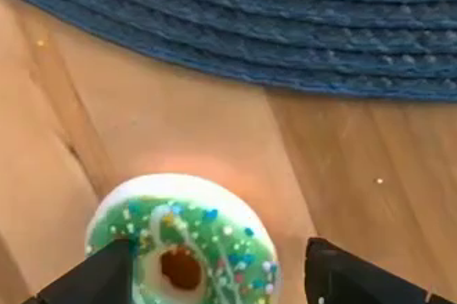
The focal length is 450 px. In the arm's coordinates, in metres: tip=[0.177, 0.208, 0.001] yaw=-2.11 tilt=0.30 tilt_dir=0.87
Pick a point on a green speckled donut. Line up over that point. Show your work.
Green speckled donut: at (186, 267)
Spot straight below the gripper: (225, 256)
Gap right in the picture ≈ -0.009 m
Gap up in the picture ≈ -0.003 m
Picture right, in the arm's axes = (cos(yaw), sin(yaw)) = (cos(-2.11), sin(-2.11)) = (-0.513, -0.858)
Picture up, in the arm's axes = (-sin(yaw), cos(yaw)) = (0.858, -0.513)
Move = gap right × picture right + gap up × picture up = -0.009 × (-0.513, -0.858) + (-0.003) × (0.858, -0.513) = (0.002, 0.009) m
Goal = tip + move = (0.177, 0.208) + (0.002, 0.009) = (0.179, 0.217) m
Length of the move = √(0.002² + 0.009²) = 0.009 m
Already lined up (within 0.02 m)? 0.009 < 0.02, so yes
